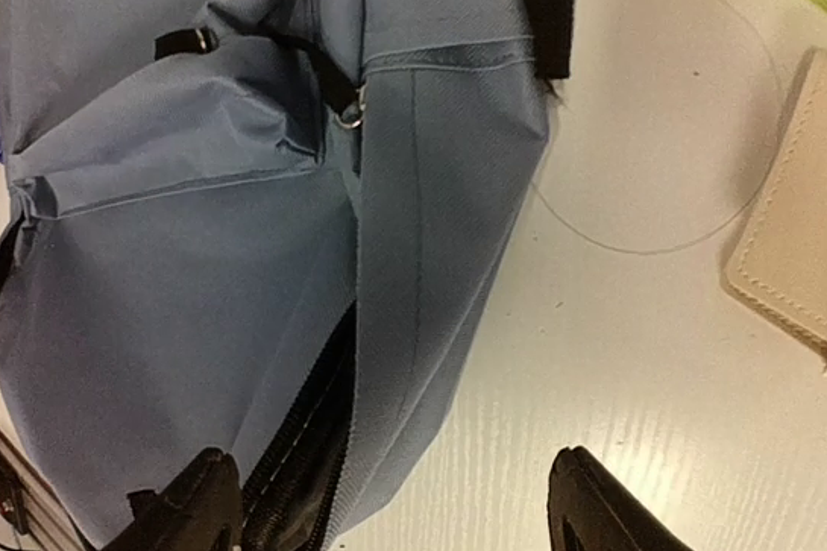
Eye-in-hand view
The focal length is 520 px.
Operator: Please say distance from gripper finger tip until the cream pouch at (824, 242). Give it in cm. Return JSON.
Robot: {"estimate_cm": 11.3}
